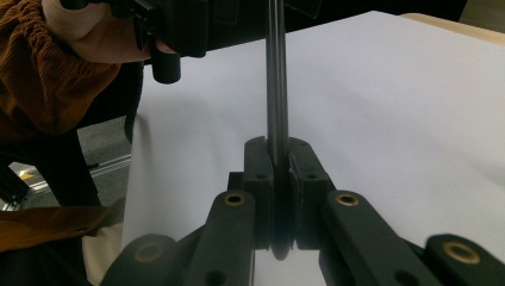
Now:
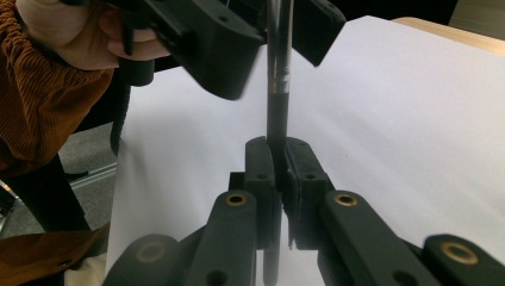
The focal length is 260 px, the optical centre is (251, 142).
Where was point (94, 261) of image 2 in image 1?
[109, 230]
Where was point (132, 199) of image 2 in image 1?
[147, 166]
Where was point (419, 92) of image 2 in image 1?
[419, 78]
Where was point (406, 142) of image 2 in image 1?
[403, 120]
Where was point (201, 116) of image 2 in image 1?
[212, 97]
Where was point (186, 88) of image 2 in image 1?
[197, 74]
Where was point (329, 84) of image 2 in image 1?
[333, 70]
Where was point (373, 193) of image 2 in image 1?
[369, 162]
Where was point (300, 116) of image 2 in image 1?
[305, 97]
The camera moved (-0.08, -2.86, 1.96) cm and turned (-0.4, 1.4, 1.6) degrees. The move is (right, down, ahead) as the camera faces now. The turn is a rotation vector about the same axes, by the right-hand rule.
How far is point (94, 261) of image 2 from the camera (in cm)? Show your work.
Match in image 1: (109, 230)
Lens distortion: small
Without the rotation = (109, 230) rotated by (0.4, -1.4, -1.6) degrees = (104, 233)
Parallax in y = 233 - 261 = -28 px
Pixels from centre = 233 - 142 = 91 px
Depth = (focal length * move down - pixels from centre * move ahead) / parallax = (260 * (-2.86) - 91 * 1.96) / (-28) = (-743.6 - 178.36) / (-28) = -921.96 / (-28) = 32.9 cm
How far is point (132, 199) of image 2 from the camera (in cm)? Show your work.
Match in image 1: (147, 166)
Lens distortion: small
Without the rotation = (147, 166) rotated by (0.4, -1.4, -1.6) degrees = (140, 167)
Parallax in y = 167 - 199 = -32 px
Pixels from centre = 167 - 142 = 25 px
Depth = (focal length * move down - pixels from centre * move ahead) / parallax = (260 * (-2.86) - 25 * 1.96) / (-32) = (-743.6 - 49) / (-32) = -792.6 / (-32) = 24.8 cm
